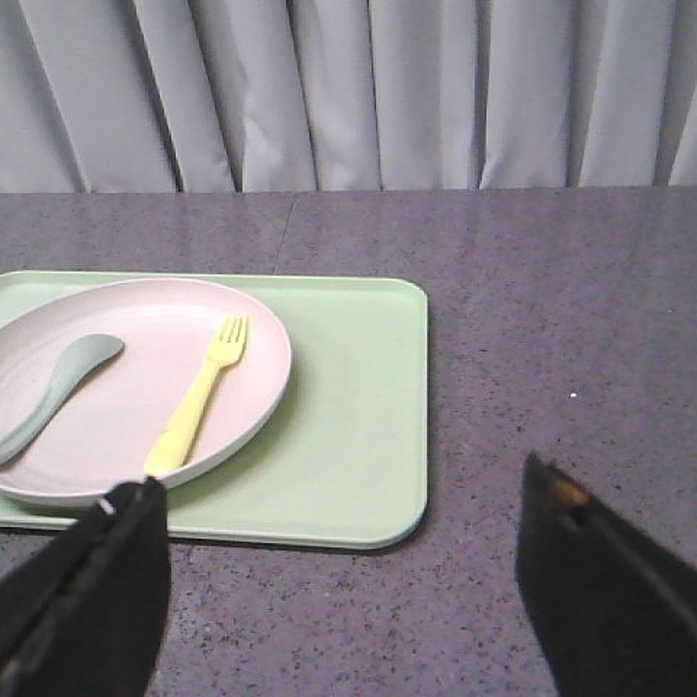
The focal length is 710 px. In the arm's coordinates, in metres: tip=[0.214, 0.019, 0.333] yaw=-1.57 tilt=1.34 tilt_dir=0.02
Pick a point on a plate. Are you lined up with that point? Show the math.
Plate: pixel (95, 443)
Going straight down, the gripper lands: below the image
Error right in the image ≈ -0.168 m
Error up in the image ≈ 0.258 m
Image right, in the arm's axes = (cos(yaw), sin(yaw)) = (cos(-1.57), sin(-1.57)) = (0.001, -1.000)
Image up, in the arm's axes = (-sin(yaw), cos(yaw)) = (1.000, 0.001)
Move = error right * image right + error up * image up = -0.168 * (0.001, -1.000) + 0.258 * (1.000, 0.001) = (0.258, 0.168) m
Target = tip + move = (0.214, 0.019) + (0.258, 0.168) = (0.472, 0.187) m
Distance to move = sqrt(0.258^2 + 0.168^2) = 0.308 m
Lined up (within 0.02 m)? 0.308 >= 0.02, so no
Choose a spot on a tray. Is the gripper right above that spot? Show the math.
Tray: pixel (331, 475)
Going straight down, the gripper lands: below the image
Error right in the image ≈ -0.019 m
Error up in the image ≈ 0.226 m
Image right, in the arm's axes = (cos(yaw), sin(yaw)) = (cos(-1.57), sin(-1.57)) = (0.001, -1.000)
Image up, in the arm's axes = (-sin(yaw), cos(yaw)) = (1.000, 0.001)
Move = error right * image right + error up * image up = -0.019 * (0.001, -1.000) + 0.226 * (1.000, 0.001) = (0.226, 0.019) m
Target = tip + move = (0.214, 0.019) + (0.226, 0.019) = (0.440, 0.038) m
Distance to move = sqrt(0.226^2 + 0.019^2) = 0.227 m
Lined up (within 0.02 m)? 0.227 >= 0.02, so no
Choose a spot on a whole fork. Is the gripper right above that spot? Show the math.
Whole fork: pixel (170, 450)
Going straight down, the gripper lands: below the image
Error right in the image ≈ -0.119 m
Error up in the image ≈ 0.251 m
Image right, in the arm's axes = (cos(yaw), sin(yaw)) = (cos(-1.57), sin(-1.57)) = (0.001, -1.000)
Image up, in the arm's axes = (-sin(yaw), cos(yaw)) = (1.000, 0.001)
Move = error right * image right + error up * image up = -0.119 * (0.001, -1.000) + 0.251 * (1.000, 0.001) = (0.251, 0.119) m
Target = tip + move = (0.214, 0.019) + (0.251, 0.119) = (0.465, 0.138) m
Distance to move = sqrt(0.251^2 + 0.119^2) = 0.278 m
Lined up (within 0.02 m)? 0.278 >= 0.02, so no
